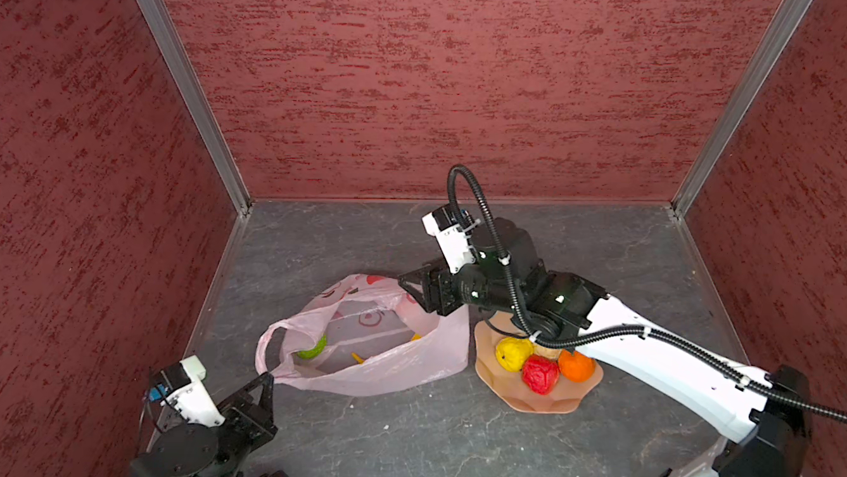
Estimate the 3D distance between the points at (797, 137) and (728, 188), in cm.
21.7
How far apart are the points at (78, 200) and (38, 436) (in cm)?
34.2
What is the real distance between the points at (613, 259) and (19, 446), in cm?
113.8
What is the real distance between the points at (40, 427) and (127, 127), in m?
0.499
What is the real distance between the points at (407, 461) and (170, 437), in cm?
47.4
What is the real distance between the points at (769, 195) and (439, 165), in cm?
72.8
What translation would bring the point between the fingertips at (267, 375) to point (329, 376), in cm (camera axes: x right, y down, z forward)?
6.7, 2.3, 7.5
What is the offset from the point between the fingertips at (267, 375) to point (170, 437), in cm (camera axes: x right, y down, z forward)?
-1.8, 0.4, -19.9
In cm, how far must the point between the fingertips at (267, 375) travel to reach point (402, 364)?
21.9
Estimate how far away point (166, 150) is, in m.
0.941
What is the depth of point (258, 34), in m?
0.916
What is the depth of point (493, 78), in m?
0.984
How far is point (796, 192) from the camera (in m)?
0.877
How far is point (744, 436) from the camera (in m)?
0.441
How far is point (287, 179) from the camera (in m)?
1.221
